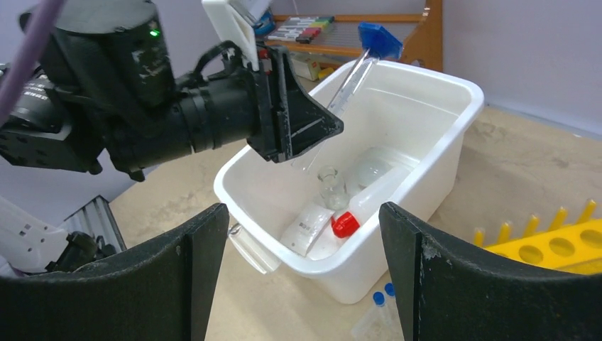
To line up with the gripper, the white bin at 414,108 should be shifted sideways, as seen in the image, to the left.
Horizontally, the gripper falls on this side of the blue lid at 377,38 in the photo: left
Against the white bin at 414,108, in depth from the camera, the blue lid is closer.
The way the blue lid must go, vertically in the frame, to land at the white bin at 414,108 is down.
